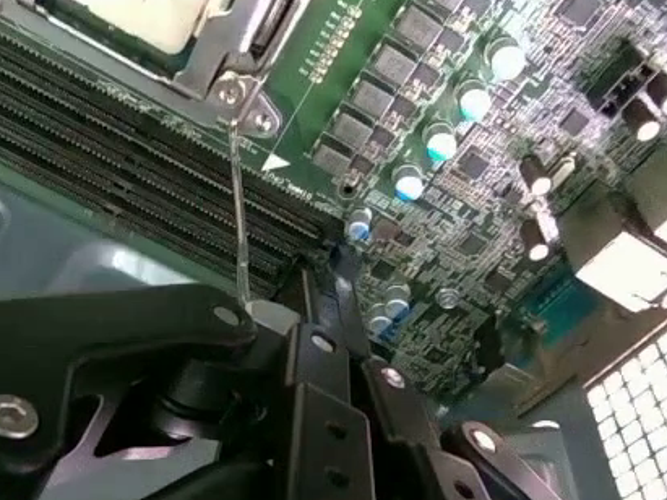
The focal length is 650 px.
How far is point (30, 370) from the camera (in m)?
0.081
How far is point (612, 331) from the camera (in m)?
0.189
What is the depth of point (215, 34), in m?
0.166
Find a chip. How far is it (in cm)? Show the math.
Pixel: (391, 65)
Endpoints: (375, 55), (409, 75)
Apparent span = √((409 - 375)² + (75 - 55)²) = 39 px
Actual span ≈ 1.0 cm
Depth = focal length · actual span / apparent span = 650 · 1.0 / 39 = 16.7 cm
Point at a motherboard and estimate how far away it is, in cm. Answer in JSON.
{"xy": [430, 103], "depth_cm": 17.8}
